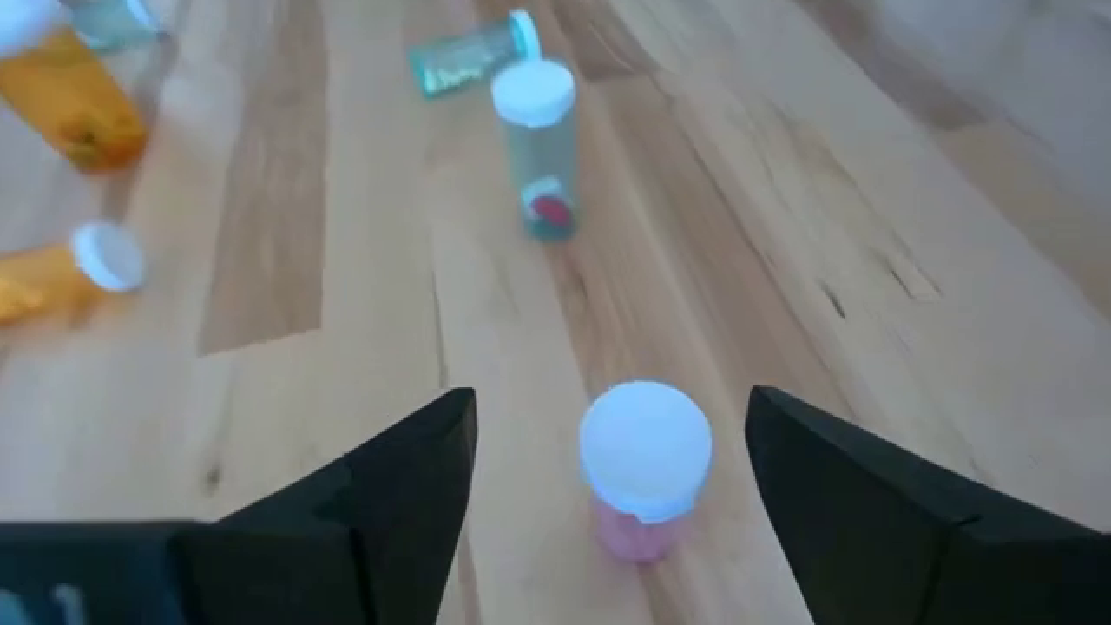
If someone named the wrong side of the white cap near <533, 84> for the orange bottle near <59, 276> from the camera's view, which side would the error say: left or right?

right

Which way, right or left, would the orange bottle near <59, 276> travel in the picture if someone kicked it straight away from the white cap near <533, 84>?

left

After turning the picture upside down, would the orange bottle near <59, 276> end up nearer the top edge than the white cap near <533, 84>?

yes

